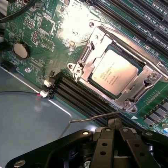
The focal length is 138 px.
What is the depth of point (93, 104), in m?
0.185
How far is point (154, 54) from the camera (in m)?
0.134
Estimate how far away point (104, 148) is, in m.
0.083
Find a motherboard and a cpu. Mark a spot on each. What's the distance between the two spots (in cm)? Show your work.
Motherboard: pixel (43, 31), depth ≈ 15.9 cm
Cpu: pixel (111, 73), depth ≈ 15.0 cm
Gap in the image plane ≈ 9.3 cm
Depth gap = 15.9 − 15.0 = 0.9 cm
Total distance = √(gap in the image plane² + depth gap²) = √(9.3² + 0.9²) = 9.3 cm
